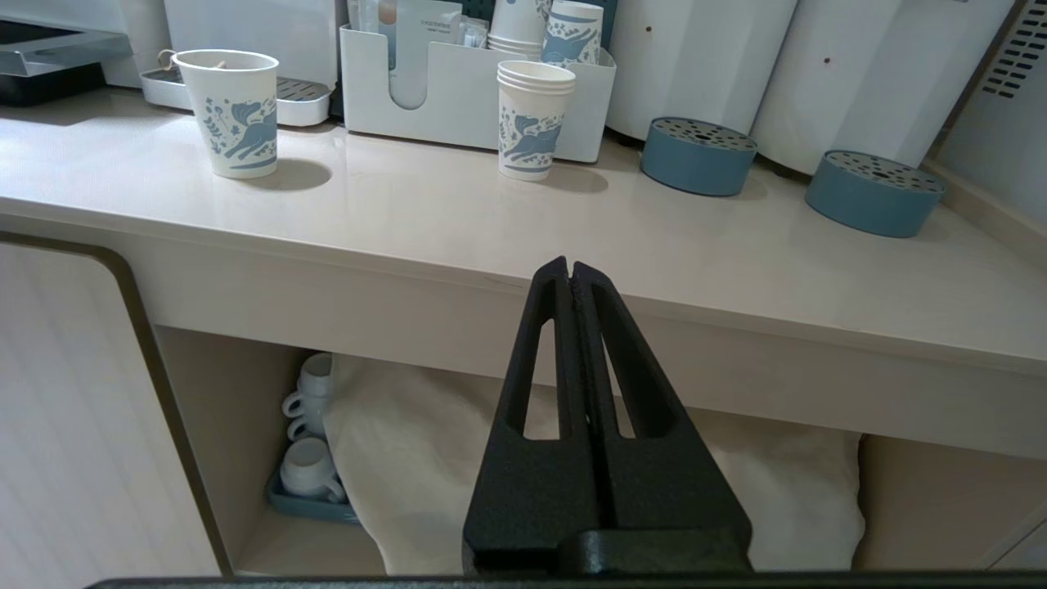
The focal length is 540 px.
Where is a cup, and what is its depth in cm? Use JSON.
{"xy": [231, 76], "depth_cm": 39.8}
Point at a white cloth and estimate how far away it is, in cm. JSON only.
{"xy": [409, 418], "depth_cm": 67.3}
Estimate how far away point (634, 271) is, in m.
0.410
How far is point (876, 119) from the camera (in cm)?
58.6
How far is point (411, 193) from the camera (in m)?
0.469
